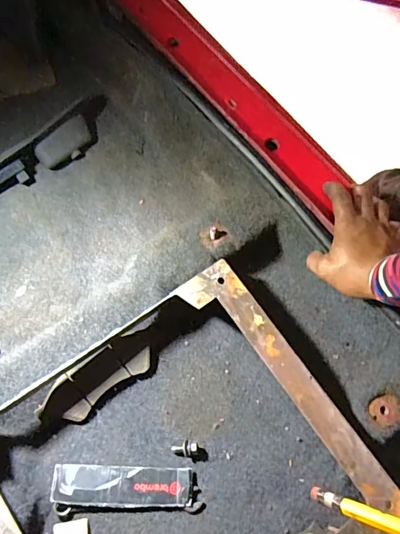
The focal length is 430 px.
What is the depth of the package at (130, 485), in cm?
52.8
